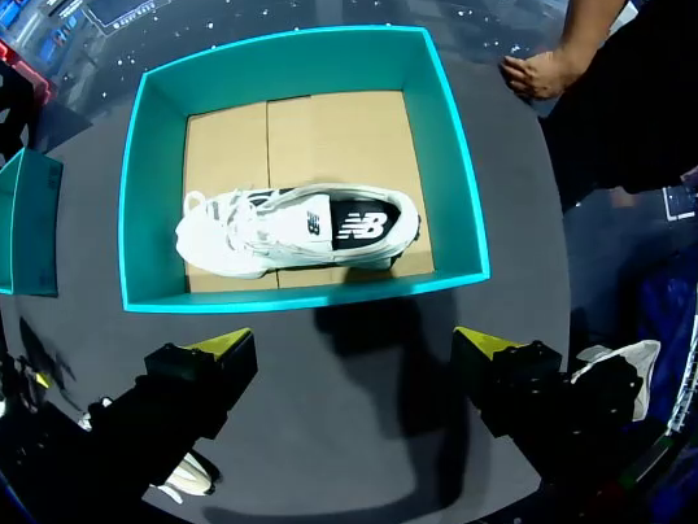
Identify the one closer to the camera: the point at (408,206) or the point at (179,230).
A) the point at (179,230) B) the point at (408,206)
B

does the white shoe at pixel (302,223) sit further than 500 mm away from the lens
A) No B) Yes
A

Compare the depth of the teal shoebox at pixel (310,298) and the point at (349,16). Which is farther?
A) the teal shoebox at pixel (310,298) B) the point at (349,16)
B

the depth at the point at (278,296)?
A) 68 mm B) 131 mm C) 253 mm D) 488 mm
C

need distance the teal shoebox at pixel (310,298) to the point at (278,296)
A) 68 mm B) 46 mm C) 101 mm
B

